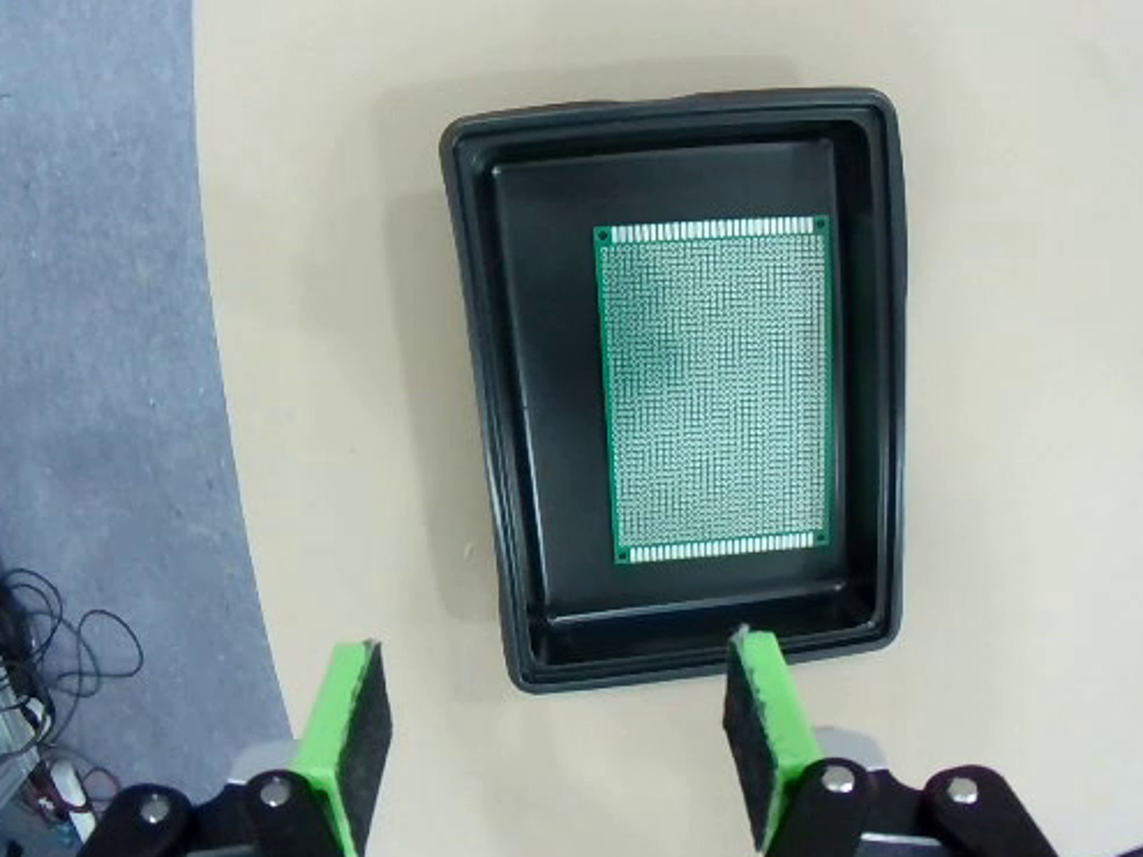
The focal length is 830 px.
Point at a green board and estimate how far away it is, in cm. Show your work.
Pixel: (712, 308)
Opposite edges: (711, 219), (732, 554)
Size in the image = √((732 - 711)² + (554 - 219)²) = 336 px
Real size ≈ 11.9 cm
Distance = focal length × real size / size in the image = 830 × 11.9 / 336 = 29.4 cm
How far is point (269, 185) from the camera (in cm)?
26.4
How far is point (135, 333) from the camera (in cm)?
113.7
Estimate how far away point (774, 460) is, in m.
0.287
